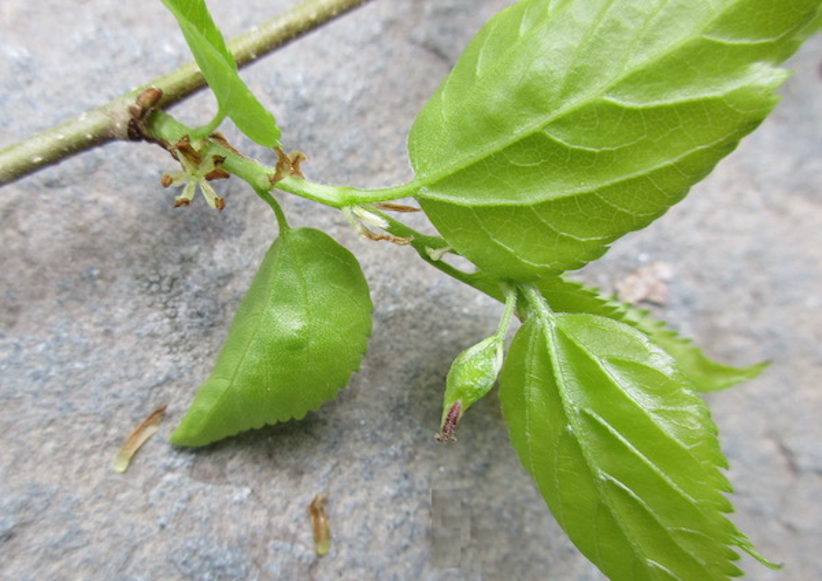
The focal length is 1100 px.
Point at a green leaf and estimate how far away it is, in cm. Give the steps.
Position in the image: (651, 329)
Opposite edges: (541, 280), (752, 378)
Size in pixels = √((752 - 541)² + (378 - 280)²) = 233 px
Real size ≈ 2.1 cm
Distance from the camera = focal length · real size / size in pixels = 1100 · 2.1 / 233 = 9.9 cm
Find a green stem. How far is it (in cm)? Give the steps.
Position in the image: (265, 171)
Opposite edges: (150, 130), (413, 193)
Size in pixels = √((413 - 150)² + (193 - 130)²) = 270 px
Real size ≈ 2.2 cm
Distance from the camera = focal length · real size / size in pixels = 1100 · 2.2 / 270 = 9.0 cm
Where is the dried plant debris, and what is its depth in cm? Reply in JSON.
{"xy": [139, 439], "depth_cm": 9.7}
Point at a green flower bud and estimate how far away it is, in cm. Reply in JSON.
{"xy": [469, 382], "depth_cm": 8.4}
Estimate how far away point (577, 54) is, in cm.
8.0
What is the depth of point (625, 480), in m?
0.084
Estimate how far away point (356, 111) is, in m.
0.117
